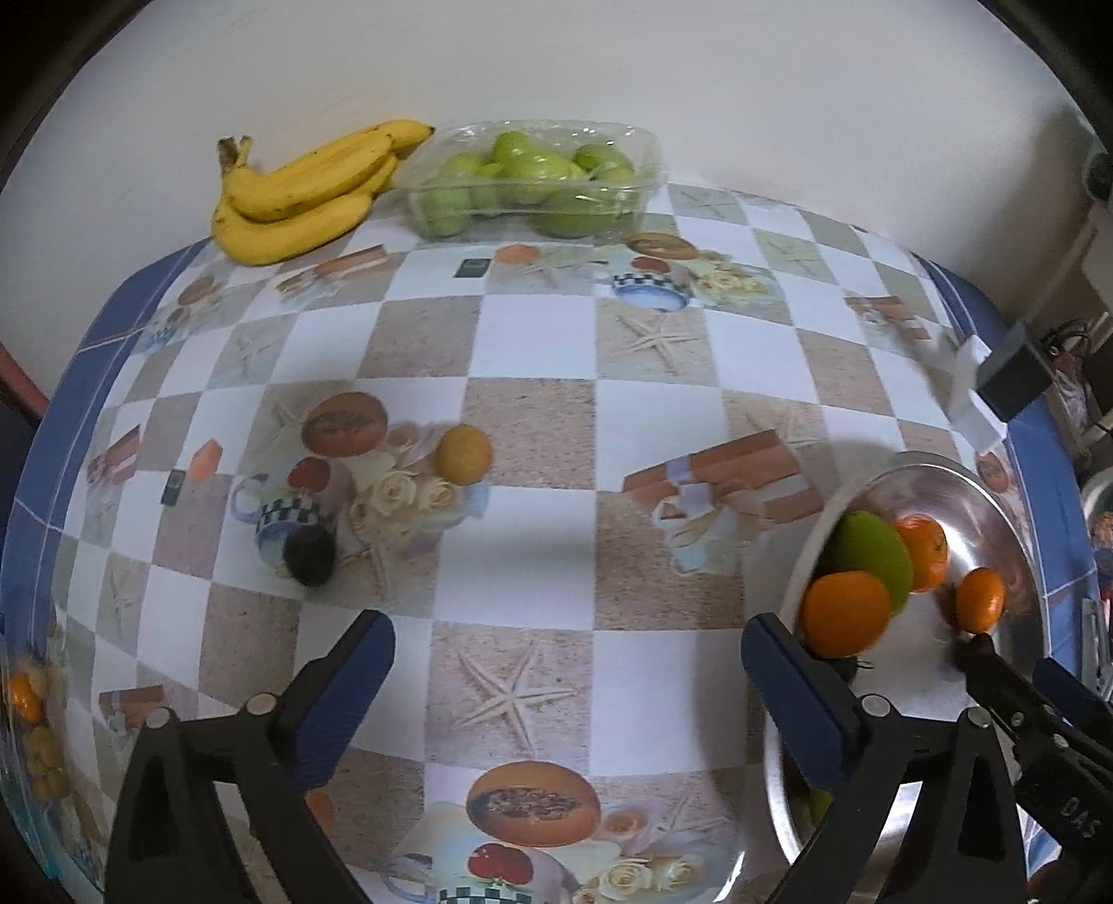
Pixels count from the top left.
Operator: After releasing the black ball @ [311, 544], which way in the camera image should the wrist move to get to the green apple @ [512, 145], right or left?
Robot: right
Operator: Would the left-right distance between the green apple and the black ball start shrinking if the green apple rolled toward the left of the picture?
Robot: yes
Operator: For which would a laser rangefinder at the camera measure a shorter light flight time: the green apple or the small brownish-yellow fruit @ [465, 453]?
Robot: the small brownish-yellow fruit
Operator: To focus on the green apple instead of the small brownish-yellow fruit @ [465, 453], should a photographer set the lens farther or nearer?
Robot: farther
